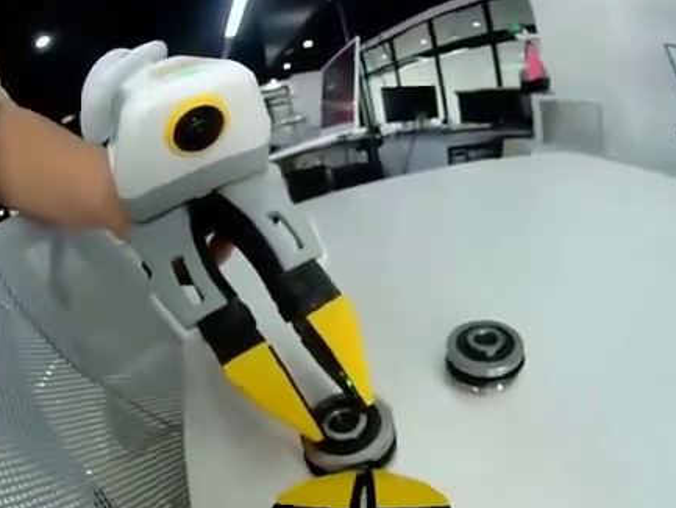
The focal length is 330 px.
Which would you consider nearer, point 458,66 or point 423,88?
point 423,88

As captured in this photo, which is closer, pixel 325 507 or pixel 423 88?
pixel 325 507

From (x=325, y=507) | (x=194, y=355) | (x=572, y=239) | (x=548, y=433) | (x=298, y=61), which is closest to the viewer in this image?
(x=325, y=507)

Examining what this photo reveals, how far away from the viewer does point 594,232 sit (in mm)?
298

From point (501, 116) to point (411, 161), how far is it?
121.9 cm

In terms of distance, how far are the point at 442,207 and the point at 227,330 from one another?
0.386 metres

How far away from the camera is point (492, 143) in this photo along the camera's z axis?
1.906 m

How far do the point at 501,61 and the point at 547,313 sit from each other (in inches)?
139.54

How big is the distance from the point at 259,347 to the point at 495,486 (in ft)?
0.368

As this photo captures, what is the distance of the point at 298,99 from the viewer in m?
4.266

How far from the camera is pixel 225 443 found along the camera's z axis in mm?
148

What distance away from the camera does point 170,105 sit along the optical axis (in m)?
0.093

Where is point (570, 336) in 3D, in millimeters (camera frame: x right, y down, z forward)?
(145, 46, 164)

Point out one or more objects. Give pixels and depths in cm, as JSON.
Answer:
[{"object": "metal wheel", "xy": [348, 435], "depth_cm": 11.7}]

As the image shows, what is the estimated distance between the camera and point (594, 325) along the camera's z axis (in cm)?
16.6

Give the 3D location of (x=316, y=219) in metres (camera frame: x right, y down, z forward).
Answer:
(-0.033, -0.053, 0.501)

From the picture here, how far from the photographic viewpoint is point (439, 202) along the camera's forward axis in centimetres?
47.2

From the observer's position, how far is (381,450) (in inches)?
4.41
